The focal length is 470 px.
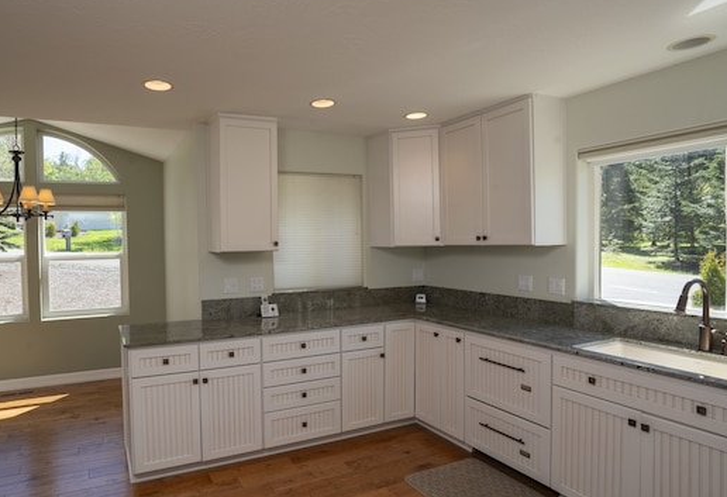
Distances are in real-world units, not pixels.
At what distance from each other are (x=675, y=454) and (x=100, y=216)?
17.6 feet

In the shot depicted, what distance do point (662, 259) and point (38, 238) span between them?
548 cm

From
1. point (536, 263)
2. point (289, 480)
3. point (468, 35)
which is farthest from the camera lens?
point (536, 263)

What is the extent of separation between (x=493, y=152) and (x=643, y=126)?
34.1 inches

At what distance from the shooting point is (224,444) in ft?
9.57

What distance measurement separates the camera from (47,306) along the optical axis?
15.7 ft

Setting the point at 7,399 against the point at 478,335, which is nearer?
the point at 478,335

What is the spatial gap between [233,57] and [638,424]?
2.54m

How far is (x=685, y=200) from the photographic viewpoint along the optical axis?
2.74 meters

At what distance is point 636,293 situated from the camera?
296cm

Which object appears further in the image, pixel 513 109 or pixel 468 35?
pixel 513 109

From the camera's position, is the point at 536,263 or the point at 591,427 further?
the point at 536,263

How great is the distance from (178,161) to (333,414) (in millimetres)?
2747

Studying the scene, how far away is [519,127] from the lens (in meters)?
3.11

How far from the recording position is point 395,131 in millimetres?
3799

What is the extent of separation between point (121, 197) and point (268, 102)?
2.96 m

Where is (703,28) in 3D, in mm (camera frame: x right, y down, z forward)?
(1461, -944, 2166)

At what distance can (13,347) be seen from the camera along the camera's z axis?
458cm

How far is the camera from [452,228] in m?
3.69

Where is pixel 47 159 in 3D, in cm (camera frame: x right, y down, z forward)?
(-336, -94, 480)

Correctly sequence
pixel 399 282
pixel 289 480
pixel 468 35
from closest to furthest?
pixel 468 35
pixel 289 480
pixel 399 282

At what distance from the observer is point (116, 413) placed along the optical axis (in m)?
3.94

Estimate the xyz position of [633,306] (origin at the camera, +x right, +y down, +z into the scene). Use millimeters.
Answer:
(1588, 345, 2874)
